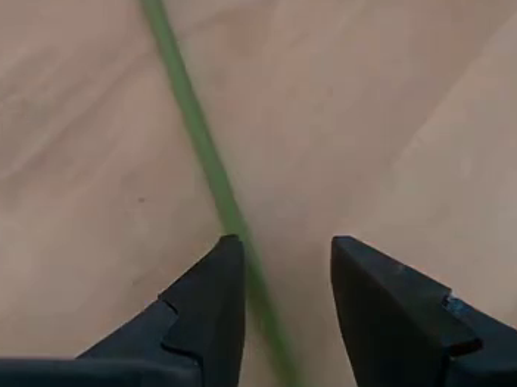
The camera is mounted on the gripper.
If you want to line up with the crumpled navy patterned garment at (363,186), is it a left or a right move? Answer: crumpled navy patterned garment not found
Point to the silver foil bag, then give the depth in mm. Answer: silver foil bag not visible
At which pixel can you see a thin green stem, and how far away, in mm? Answer: (187,118), 126 millimeters
